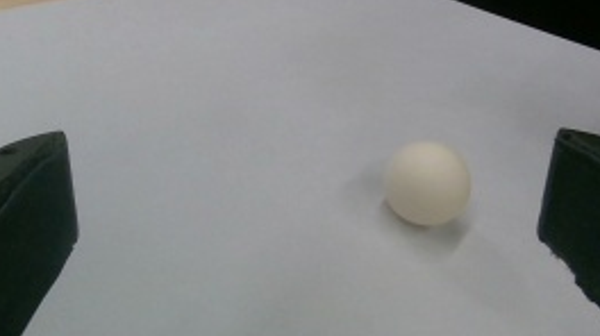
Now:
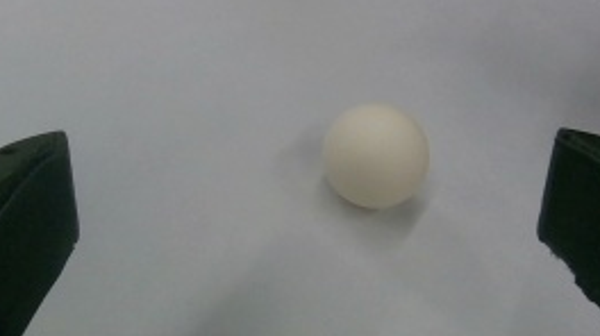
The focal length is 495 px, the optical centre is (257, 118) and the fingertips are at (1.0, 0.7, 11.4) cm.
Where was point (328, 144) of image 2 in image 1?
[387, 172]
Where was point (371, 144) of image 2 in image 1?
[423, 170]
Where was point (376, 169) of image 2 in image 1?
[428, 190]
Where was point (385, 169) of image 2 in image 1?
[435, 192]
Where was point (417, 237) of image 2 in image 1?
[462, 252]
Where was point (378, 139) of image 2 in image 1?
[429, 167]
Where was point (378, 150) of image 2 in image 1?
[429, 176]
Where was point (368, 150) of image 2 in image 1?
[421, 175]
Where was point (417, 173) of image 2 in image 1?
[462, 198]
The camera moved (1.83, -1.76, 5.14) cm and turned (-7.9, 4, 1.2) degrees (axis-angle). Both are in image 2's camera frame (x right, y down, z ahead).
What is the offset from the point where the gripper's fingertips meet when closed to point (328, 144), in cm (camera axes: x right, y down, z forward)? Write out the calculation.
In image 1: (387, 172)
Lens distortion: small
Corrected for the turn = (387, 172) rotated by (7.9, -4, -1.2) degrees = (350, 101)
Shift in y = 101 - 144 = -43 px
Pixels from centre = 101 - 118 = -17 px
Depth = (focal length × move down - pixels from centre × move ahead) / shift = (495 × (-1.76) - (-17) × 5.14) / (-43) = (-871.2 - (-87.38)) / (-43) = -783.82 / (-43) = 18.2 cm
Right of the camera = (x - centre x) × depth / focal length = (328 - 257) × 18.2 / 495 = 2.6 cm
Down from the camera = (y - centre y) × depth / focal length = (144 - 118) × 18.2 / 495 = 1.0 cm
From the fingertips = (right, down, depth) - fingertips = (2.6, 1.0, 18.2) - (1.0, 0.7, 11.4) = (1.6, 0.3, 6.8) cm
Between the fingers? no
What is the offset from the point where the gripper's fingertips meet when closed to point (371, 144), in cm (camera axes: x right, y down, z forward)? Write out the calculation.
In image 1: (423, 170)
Lens distortion: small
Corrected for the turn = (423, 170) rotated by (7.9, -4, -1.2) degrees = (385, 98)
Shift in y = 98 - 144 = -46 px
Pixels from centre = 98 - 118 = -20 px
Depth = (focal length × move down - pixels from centre × move ahead) / shift = (495 × (-1.76) - (-20) × 5.14) / (-46) = (-871.2 - (-102.8)) / (-46) = -768.4 / (-46) = 16.7 cm
Right of the camera = (x - centre x) × depth / focal length = (371 - 257) × 16.7 / 495 = 3.8 cm
Down from the camera = (y - centre y) × depth / focal length = (144 - 118) × 16.7 / 495 = 0.9 cm
From the fingertips = (right, down, depth) - fingertips = (3.8, 0.9, 16.7) - (1.0, 0.7, 11.4) = (2.8, 0.2, 5.3) cm
Between the fingers? no
